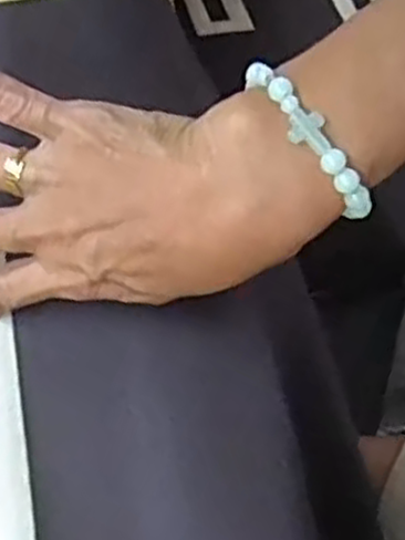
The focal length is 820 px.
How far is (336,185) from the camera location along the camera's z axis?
10.34 inches

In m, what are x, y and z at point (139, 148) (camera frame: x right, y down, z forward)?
(-0.021, -0.040, 0.276)

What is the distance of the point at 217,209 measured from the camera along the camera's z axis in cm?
26.9

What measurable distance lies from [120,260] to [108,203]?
0.067 feet

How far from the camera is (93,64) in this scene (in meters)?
0.423

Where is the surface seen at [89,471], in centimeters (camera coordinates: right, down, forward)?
(-4.0, 7.2, 28.6)

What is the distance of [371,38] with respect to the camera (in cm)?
27.4

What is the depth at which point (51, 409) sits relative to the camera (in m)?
0.297

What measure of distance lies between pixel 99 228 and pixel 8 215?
3.8cm

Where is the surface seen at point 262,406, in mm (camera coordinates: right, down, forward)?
(23, 53, 319)

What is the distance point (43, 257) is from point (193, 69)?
177mm

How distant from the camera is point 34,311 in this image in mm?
316

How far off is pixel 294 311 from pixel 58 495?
209 mm

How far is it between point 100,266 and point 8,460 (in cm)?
7.8

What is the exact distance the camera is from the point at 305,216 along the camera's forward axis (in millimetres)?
271

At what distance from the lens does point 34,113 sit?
0.286 metres

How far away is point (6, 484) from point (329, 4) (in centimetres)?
46.5

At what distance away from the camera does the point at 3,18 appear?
1.358 ft
